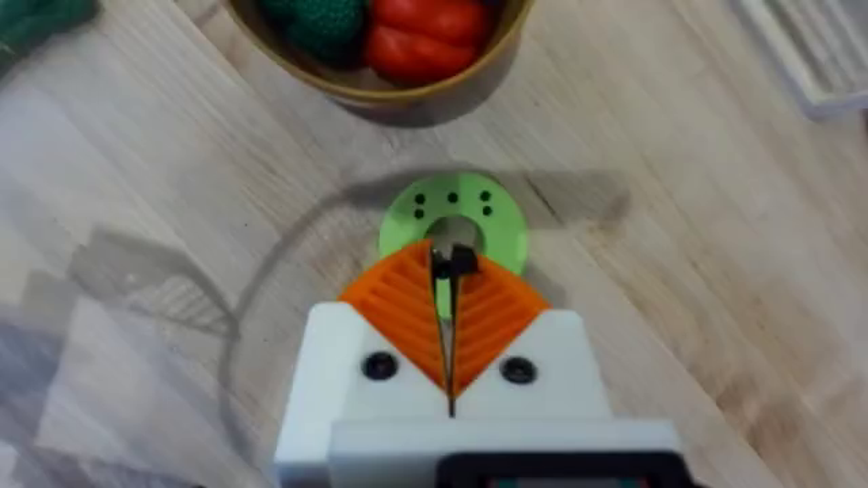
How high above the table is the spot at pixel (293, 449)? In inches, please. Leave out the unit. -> 8.6
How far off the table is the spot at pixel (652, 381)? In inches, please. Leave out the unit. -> 0.0
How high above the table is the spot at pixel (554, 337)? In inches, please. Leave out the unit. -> 7.4
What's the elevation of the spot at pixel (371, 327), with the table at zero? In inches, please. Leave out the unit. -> 7.3
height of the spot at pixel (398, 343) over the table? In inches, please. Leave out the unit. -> 7.4
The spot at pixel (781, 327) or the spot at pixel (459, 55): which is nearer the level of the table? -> spot at pixel (781, 327)
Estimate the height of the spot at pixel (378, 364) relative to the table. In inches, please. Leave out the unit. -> 7.7
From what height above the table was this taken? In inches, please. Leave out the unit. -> 12.1
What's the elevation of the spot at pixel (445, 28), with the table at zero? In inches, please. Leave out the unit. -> 2.4
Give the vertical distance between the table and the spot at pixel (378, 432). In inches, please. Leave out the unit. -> 8.8
